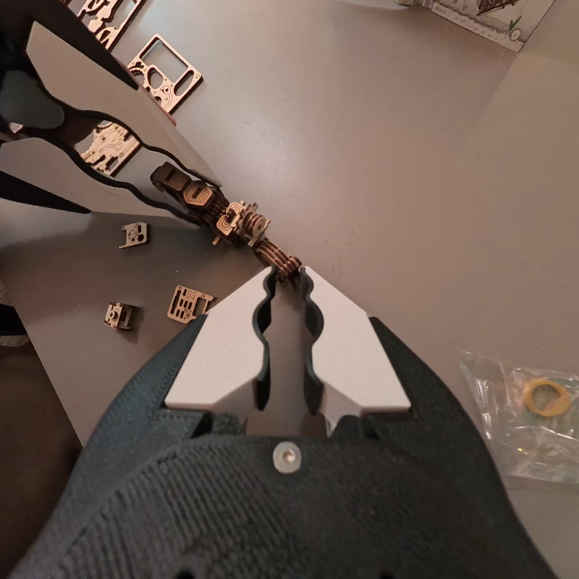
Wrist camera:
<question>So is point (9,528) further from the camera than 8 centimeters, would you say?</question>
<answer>yes</answer>
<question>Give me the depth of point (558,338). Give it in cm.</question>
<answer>I'd say 13.8 centimeters.</answer>
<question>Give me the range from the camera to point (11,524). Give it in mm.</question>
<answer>189 millimeters.</answer>
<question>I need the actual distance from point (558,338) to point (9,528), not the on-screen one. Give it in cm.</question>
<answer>I get 40.5 centimeters.</answer>
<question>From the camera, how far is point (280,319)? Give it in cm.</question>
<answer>Point (280,319) sits about 18.3 centimeters away.</answer>
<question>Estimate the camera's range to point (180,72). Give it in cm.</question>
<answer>About 24.8 centimeters from the camera.</answer>
